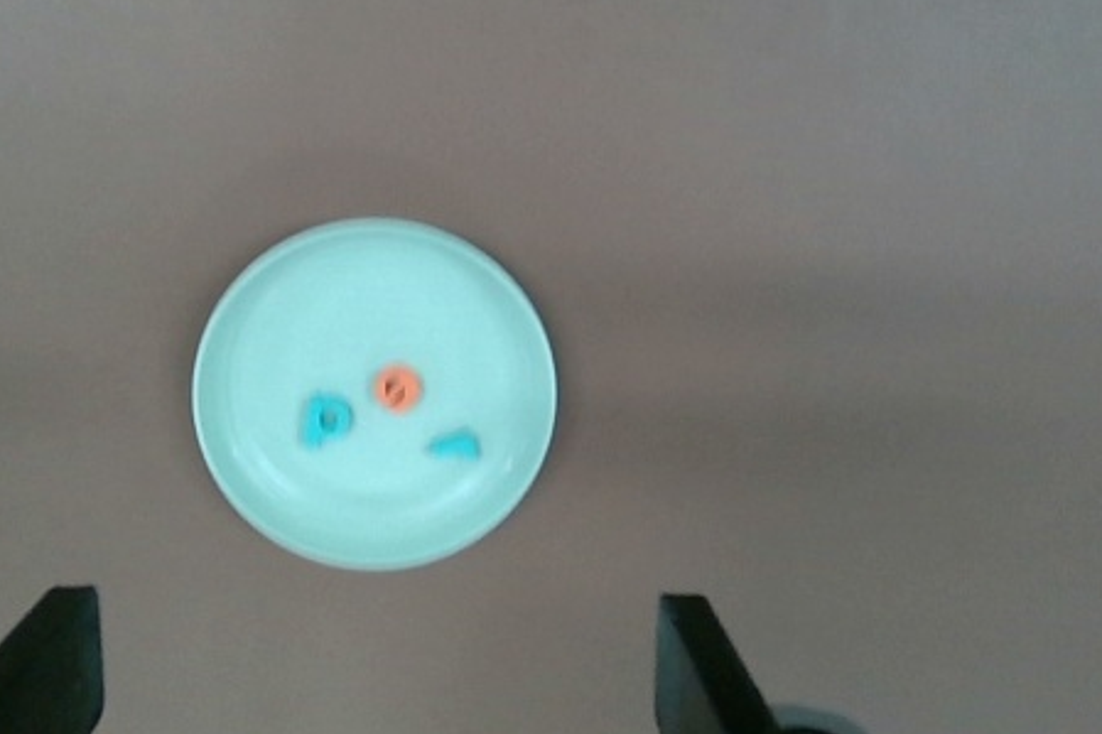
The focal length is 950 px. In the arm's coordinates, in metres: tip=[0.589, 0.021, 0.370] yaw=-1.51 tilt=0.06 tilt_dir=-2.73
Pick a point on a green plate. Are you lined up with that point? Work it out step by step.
Green plate: pixel (249, 467)
Going straight down, the gripper lands at: (409, 261)
Gap right in the image ≈ -0.092 m
Gap up in the image ≈ -0.117 m
Image right, in the arm's axes = (cos(yaw), sin(yaw)) = (cos(-1.51), sin(-1.51)) = (0.061, -0.998)
Image up, in the arm's axes = (-sin(yaw), cos(yaw)) = (0.998, 0.061)
Move = gap right · image right + gap up · image up = -0.092 · (0.061, -0.998) + (-0.117) · (0.998, 0.061) = (-0.122, 0.085) m
Target = tip + move = (0.589, 0.021) + (-0.122, 0.085) = (0.467, 0.106) m
Length of the move = √((-0.122)² + 0.085²) = 0.149 m
Lined up (within 0.02 m)? 0.149 ≥ 0.02, so no
